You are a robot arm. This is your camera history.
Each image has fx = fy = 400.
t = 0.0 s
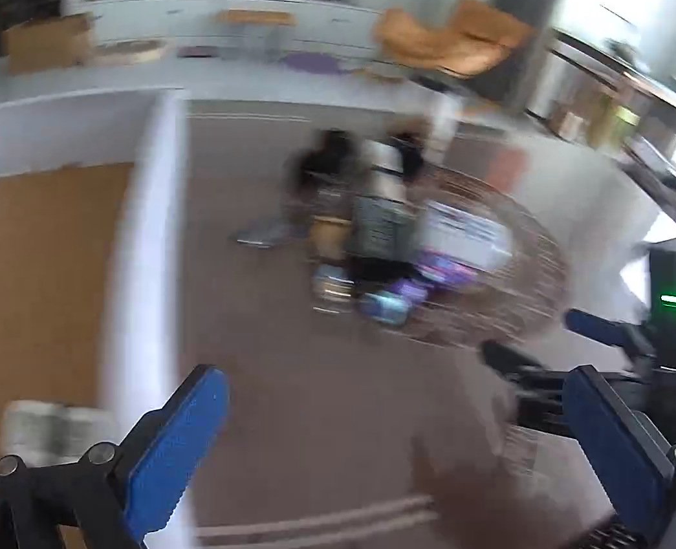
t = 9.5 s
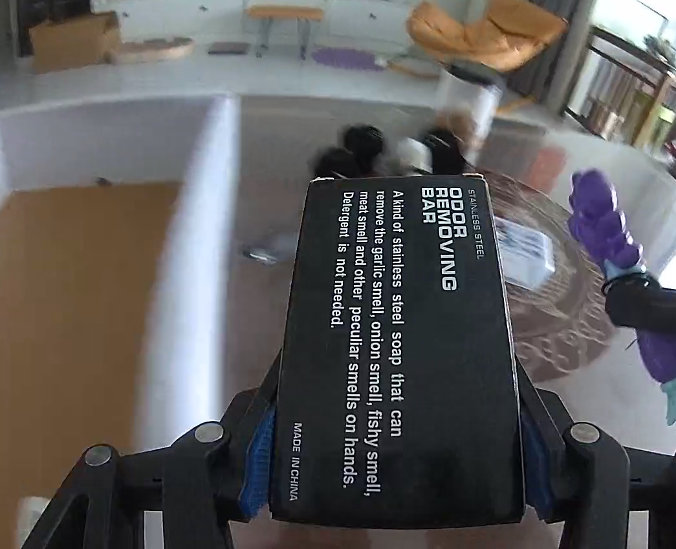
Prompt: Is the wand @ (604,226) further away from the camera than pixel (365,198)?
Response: Yep.

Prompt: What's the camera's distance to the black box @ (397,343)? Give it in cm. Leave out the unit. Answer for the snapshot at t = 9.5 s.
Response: 9.9

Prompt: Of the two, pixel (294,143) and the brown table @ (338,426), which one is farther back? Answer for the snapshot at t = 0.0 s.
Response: pixel (294,143)

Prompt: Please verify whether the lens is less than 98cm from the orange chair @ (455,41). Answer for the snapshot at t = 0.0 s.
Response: Nope.

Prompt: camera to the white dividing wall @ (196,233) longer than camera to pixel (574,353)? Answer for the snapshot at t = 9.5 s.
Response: Nope.

